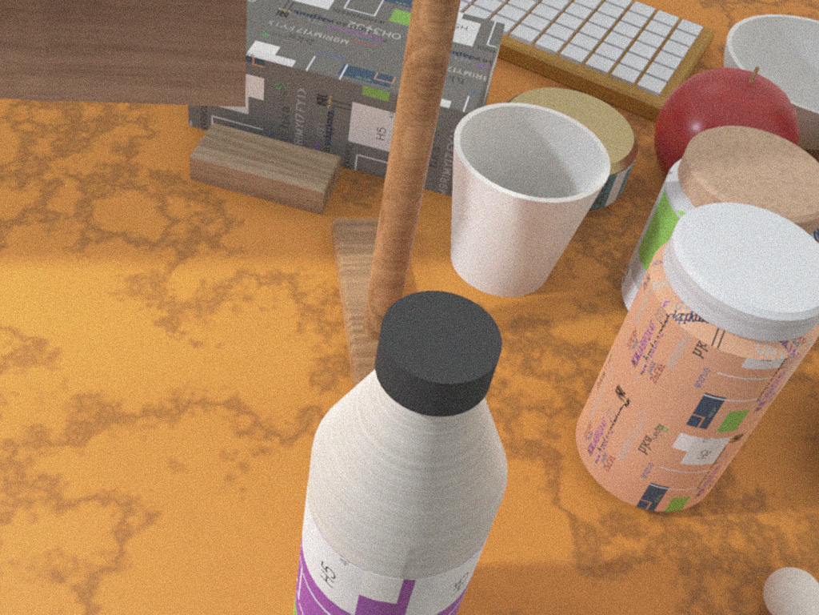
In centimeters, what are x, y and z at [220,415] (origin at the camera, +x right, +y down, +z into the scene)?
(-8.5, 4.8, 41.3)

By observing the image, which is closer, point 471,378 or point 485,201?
point 471,378

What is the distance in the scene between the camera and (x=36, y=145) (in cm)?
51.9

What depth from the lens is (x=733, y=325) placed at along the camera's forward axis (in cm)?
32.3

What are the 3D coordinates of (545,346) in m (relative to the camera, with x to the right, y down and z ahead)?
(0.069, 0.020, 0.469)

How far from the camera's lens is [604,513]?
1.333ft

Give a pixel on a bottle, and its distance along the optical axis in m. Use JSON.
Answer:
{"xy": [406, 468], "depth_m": 0.235}

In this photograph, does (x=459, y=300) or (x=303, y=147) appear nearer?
(x=459, y=300)

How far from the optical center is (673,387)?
0.351 metres

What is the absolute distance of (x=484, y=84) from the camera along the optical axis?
0.518 m

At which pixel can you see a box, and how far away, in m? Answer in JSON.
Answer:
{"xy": [349, 80], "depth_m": 0.501}

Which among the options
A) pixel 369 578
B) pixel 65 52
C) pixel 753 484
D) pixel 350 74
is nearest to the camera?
pixel 369 578

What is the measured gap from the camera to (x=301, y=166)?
1.680 ft

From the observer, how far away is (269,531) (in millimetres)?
378

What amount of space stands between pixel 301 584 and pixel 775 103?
0.386 meters

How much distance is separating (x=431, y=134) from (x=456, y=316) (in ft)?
0.474

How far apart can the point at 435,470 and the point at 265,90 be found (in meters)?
0.338

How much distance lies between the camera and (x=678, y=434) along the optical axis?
0.365m

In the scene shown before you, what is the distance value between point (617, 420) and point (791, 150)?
0.554ft
